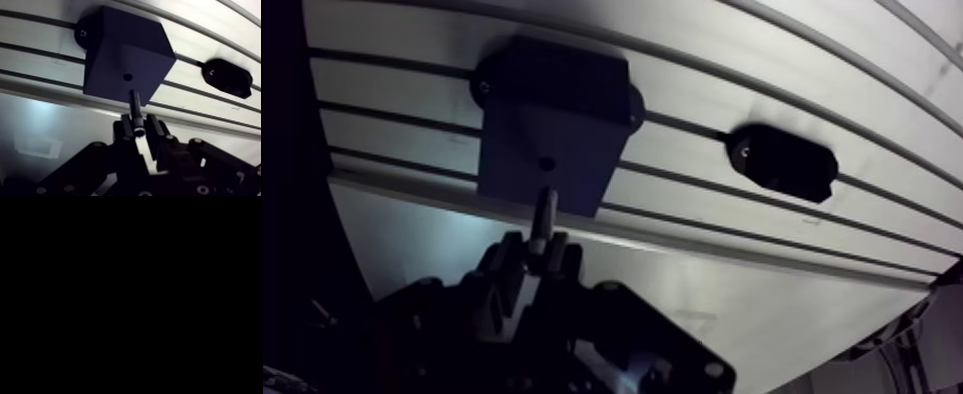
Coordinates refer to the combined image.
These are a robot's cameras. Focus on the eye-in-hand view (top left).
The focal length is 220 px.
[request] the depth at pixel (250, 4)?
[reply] roughly 23.4 centimetres
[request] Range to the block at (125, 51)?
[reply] roughly 19.6 centimetres
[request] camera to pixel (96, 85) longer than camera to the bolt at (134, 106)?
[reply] yes
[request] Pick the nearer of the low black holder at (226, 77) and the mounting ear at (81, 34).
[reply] the mounting ear
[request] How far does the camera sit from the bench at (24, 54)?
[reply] roughly 26.4 centimetres
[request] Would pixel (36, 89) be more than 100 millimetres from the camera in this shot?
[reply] yes
